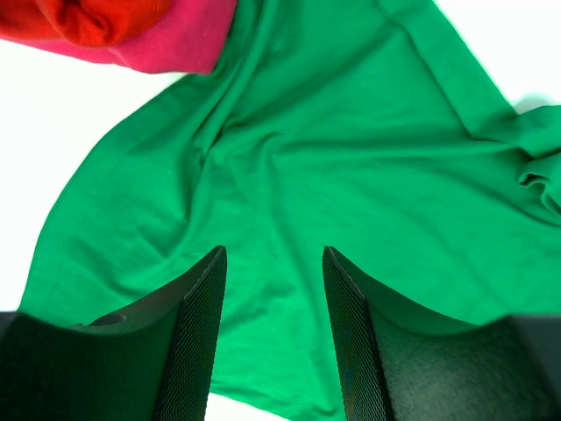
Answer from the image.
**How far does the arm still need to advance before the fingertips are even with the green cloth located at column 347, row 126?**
About 15.0 cm

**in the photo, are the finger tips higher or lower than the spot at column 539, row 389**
Higher

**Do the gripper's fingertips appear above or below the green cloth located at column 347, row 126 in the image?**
Below

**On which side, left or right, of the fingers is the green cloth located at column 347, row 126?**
Right

